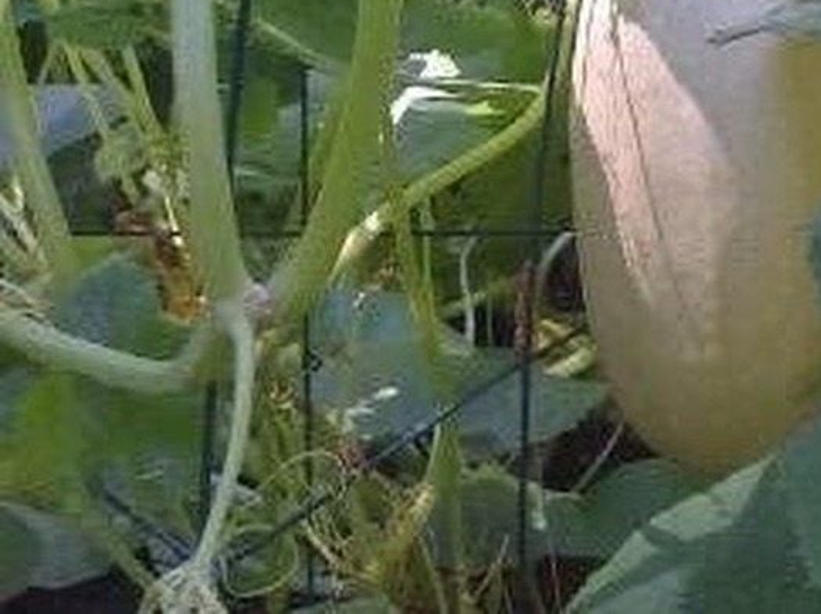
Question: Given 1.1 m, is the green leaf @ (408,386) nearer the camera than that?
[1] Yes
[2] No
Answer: [2] No

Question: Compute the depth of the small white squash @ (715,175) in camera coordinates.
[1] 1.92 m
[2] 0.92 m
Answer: [1] 1.92 m

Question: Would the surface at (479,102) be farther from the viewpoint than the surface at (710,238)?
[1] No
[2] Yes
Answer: [2] Yes

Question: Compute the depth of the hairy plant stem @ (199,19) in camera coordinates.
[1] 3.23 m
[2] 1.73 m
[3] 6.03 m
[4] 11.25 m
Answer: [2] 1.73 m

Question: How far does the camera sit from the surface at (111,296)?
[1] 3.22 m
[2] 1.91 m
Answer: [2] 1.91 m

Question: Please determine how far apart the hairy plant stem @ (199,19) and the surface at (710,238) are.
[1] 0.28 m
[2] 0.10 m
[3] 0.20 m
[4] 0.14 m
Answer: [1] 0.28 m

